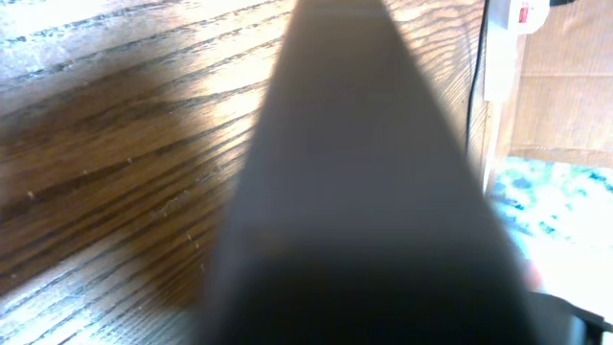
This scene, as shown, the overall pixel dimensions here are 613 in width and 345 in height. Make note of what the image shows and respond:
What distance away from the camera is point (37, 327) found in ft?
0.27

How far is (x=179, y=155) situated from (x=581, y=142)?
94.0 centimetres

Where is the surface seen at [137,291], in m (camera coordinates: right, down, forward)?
(-0.040, 0.028, 0.072)

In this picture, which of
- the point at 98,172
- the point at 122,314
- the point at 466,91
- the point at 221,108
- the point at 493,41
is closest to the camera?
the point at 122,314

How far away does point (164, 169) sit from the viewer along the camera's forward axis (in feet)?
0.33

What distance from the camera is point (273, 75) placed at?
127 mm

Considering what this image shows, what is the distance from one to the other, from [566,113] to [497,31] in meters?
0.50

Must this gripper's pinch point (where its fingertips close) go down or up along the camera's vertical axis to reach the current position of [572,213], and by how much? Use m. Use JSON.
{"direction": "down", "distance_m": 0.071}

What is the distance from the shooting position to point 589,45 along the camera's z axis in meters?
0.65

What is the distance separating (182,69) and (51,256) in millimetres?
65

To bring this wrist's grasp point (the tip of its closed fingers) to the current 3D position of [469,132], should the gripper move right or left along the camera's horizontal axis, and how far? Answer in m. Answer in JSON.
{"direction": "right", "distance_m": 0.221}

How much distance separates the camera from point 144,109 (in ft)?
0.31

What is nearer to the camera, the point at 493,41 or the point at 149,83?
the point at 149,83

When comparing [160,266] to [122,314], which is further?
[160,266]

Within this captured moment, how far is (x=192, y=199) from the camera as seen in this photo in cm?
11.2

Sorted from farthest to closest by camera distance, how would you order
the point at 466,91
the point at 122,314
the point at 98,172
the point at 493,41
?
the point at 493,41 > the point at 466,91 > the point at 98,172 > the point at 122,314

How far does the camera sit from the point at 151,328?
0.269 feet

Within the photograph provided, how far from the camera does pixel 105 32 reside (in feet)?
0.27

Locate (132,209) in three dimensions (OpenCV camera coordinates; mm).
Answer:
(-54, 11, 96)

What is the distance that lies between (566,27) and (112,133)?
881mm

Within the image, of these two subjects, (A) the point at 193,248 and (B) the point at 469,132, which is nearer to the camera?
(A) the point at 193,248

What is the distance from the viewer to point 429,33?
0.25 m

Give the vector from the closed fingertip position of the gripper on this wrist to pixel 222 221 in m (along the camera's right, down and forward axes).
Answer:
(-0.033, -0.014, 0.029)

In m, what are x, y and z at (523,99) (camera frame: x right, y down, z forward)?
(0.531, -0.182, 0.758)

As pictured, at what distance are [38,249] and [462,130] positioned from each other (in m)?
0.41

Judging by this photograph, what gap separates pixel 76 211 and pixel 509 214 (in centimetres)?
103.8

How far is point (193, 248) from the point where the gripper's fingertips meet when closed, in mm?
47
